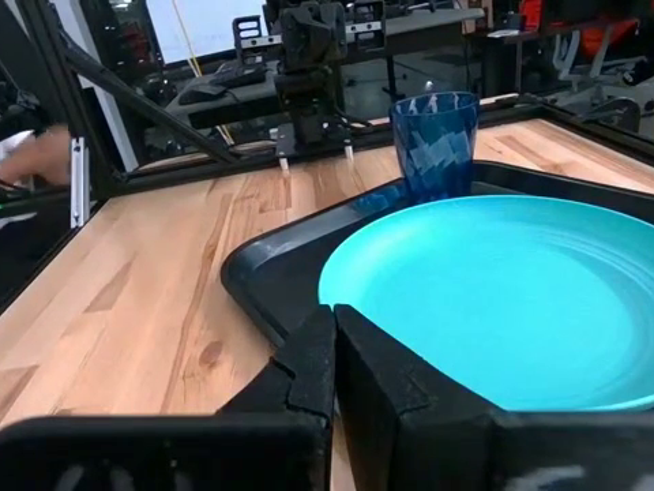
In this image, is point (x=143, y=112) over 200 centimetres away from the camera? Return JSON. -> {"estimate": false}
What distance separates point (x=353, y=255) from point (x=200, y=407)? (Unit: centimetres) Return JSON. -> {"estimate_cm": 17.3}
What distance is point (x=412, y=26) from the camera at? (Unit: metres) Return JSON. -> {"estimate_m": 1.097}
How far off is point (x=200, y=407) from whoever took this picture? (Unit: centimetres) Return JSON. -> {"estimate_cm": 29.4}
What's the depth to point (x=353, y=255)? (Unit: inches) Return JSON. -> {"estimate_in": 15.1}
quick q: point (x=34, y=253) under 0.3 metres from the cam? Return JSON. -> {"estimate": false}
